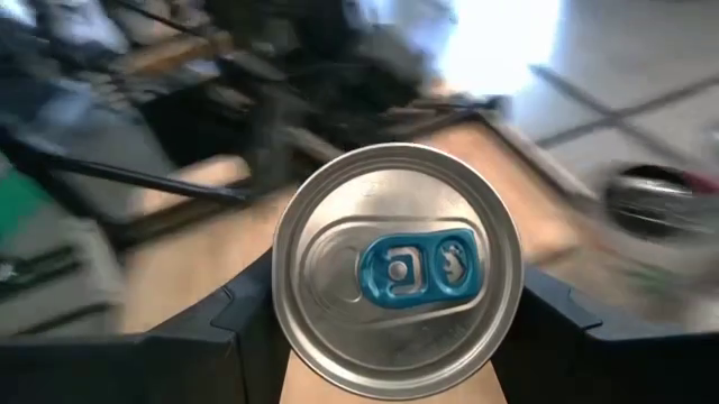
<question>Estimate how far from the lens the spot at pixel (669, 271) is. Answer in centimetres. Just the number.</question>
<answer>18</answer>
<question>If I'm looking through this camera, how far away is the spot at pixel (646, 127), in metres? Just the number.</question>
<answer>1.77</answer>
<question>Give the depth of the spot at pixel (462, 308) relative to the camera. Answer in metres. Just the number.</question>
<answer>0.08</answer>
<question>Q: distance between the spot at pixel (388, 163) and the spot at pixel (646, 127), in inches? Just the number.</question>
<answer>87</answer>
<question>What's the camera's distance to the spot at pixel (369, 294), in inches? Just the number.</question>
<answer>3</answer>
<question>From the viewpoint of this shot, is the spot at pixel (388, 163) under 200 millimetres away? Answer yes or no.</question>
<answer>Yes</answer>
